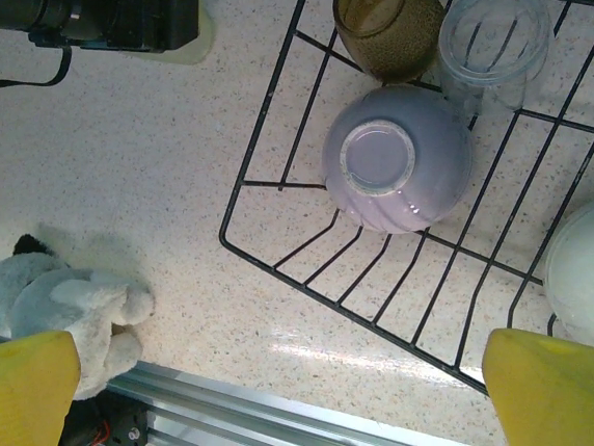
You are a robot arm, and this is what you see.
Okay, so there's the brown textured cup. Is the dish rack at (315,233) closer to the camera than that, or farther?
Farther
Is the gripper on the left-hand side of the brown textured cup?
Yes
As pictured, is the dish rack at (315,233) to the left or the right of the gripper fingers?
Right
